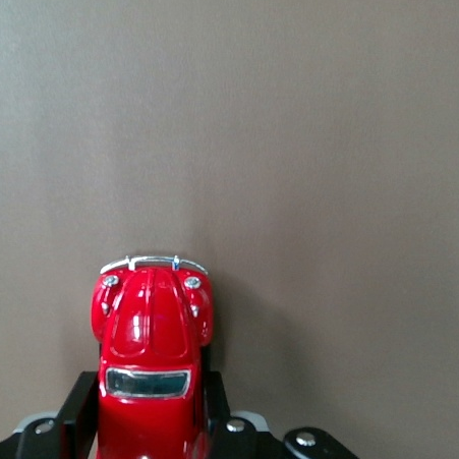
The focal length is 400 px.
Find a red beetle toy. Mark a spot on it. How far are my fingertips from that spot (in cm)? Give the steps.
Where the fingertips would meet: pixel (149, 392), depth ~ 16.4 cm
Red beetle toy: pixel (152, 300), depth ~ 13.4 cm
Ahead = object depth - fingertip depth = 13.4 - 16.4 = -3.0 cm
Right of the fingertips ~ 0.3 cm
Down from the fingertips ~ -4.3 cm
Straight-line distance = sqrt(ahead**2 + right**2 + down**2) = sqrt((-3.0)**2 + 0.3**2 + (-4.3)**2) = 5.3 cm
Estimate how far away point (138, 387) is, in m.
0.13
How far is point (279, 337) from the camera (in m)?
0.16
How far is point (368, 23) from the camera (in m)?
0.14
